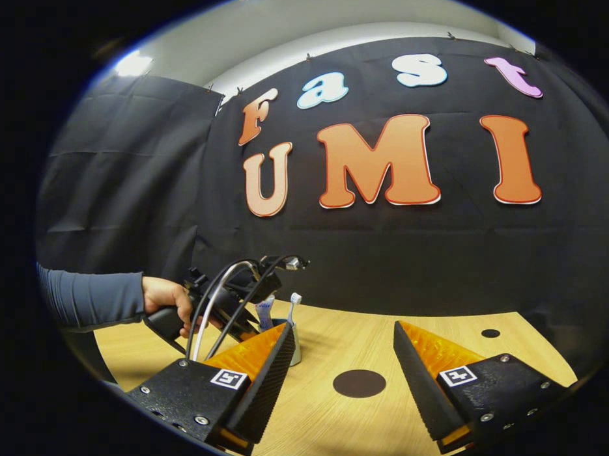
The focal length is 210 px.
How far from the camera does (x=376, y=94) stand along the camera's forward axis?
51.6 centimetres

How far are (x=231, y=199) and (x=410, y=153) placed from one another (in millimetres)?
750

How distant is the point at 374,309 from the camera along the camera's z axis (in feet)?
1.867

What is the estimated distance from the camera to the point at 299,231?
694mm

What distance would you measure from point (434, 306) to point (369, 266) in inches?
9.39

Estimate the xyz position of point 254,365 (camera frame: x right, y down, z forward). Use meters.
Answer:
(-0.031, 0.084, 0.089)

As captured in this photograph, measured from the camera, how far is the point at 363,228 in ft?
1.863

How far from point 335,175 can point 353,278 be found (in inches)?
13.97

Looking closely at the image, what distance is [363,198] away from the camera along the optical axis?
55.5 centimetres

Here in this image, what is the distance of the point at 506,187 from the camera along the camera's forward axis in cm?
32.6

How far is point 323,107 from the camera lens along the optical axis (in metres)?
0.633

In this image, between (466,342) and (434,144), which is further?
(434,144)

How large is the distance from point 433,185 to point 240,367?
545mm

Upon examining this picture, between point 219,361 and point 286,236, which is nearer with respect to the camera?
point 219,361

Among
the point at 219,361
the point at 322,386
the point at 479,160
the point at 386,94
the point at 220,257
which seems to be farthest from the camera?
the point at 220,257

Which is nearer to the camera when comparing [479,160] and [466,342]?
[466,342]

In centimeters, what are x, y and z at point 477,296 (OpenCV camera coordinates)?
(46.3, 21.4, 39.1)

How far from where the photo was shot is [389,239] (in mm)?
528

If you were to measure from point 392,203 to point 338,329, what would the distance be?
40.5 centimetres

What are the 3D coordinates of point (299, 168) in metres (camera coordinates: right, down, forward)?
(-0.020, -0.226, 0.680)

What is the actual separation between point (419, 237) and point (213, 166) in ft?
3.134

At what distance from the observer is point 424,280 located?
1.572 feet

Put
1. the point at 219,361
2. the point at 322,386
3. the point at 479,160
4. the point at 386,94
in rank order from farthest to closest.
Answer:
the point at 386,94, the point at 479,160, the point at 322,386, the point at 219,361
